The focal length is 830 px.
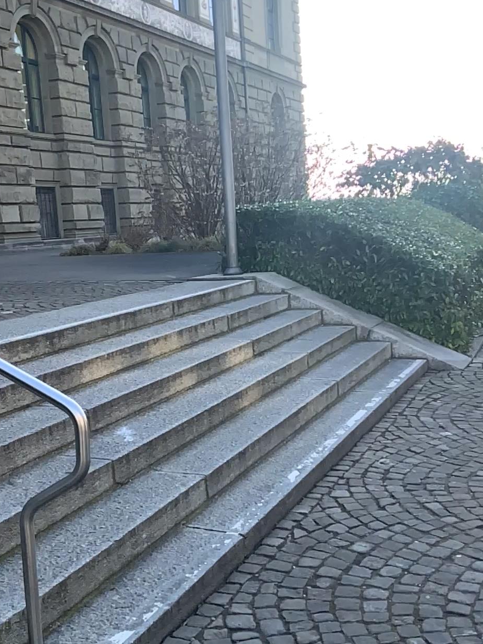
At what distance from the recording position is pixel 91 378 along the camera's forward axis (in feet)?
15.7

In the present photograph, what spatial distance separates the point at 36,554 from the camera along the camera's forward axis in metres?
3.17

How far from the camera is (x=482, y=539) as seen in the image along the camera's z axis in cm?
374

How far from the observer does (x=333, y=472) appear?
466cm

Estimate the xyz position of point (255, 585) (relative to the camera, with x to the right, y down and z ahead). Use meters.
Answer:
(0.06, 1.07, 3.35)

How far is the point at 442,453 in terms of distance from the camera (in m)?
4.95

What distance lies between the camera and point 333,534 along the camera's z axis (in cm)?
385

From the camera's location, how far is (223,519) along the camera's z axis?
151 inches

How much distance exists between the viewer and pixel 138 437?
4282 mm

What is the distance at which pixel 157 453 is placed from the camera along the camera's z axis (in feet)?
14.1
